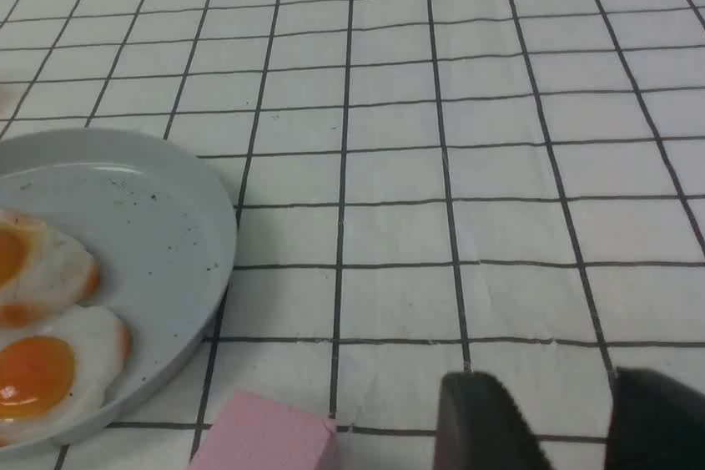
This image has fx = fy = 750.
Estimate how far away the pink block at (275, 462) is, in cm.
22.8
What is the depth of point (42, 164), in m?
0.39
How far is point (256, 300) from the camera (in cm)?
31.1
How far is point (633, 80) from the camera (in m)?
0.39
